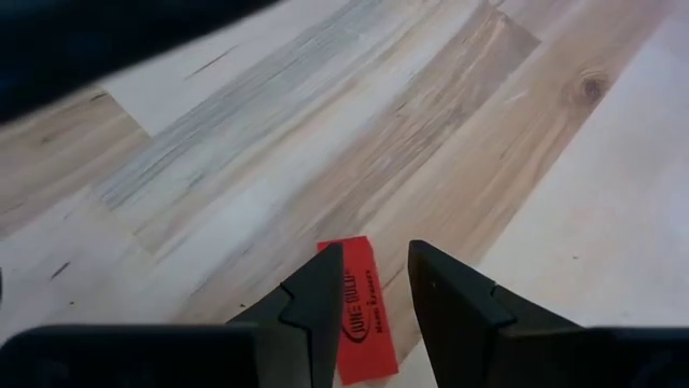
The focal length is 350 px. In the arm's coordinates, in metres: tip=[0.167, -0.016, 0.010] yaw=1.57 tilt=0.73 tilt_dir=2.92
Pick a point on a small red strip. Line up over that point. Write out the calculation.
Small red strip: pixel (361, 307)
Where the gripper would land: (363, 269)
Offset right in the picture ≈ -0.001 m
Offset up in the picture ≈ -0.014 m
Picture right, in the arm's axes = (cos(yaw), sin(yaw)) = (cos(1.57), sin(1.57)) = (0.001, 1.000)
Picture up, in the arm's axes = (-sin(yaw), cos(yaw)) = (-1.000, 0.001)
Move = offset right × picture right + offset up × picture up = -0.001 × (0.001, 1.000) + (-0.014) × (-1.000, 0.001) = (0.014, -0.001) m
New position = tip + move = (0.167, -0.016) + (0.014, -0.001) = (0.181, -0.017) m
Length of the move = √(0.014² + (-0.001)²) = 0.014 m
Lined up to begin with (within 0.02 m)? 0.014 < 0.02, so yes
